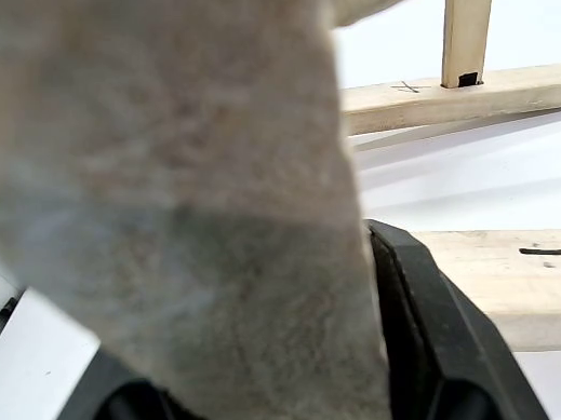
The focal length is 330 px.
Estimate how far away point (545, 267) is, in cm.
10.7
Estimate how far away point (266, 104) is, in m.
0.042
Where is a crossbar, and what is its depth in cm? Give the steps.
Position in the image: (469, 12)
Opposite edges: (444, 23), (489, 25)
Size in the image = √((489 − 444)² + (25 − 23)²) = 45 px
Actual size ≈ 2.9 cm
Depth = focal length × actual size / size in the image = 330 × 2.9 / 45 = 21.3 cm
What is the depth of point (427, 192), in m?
0.189
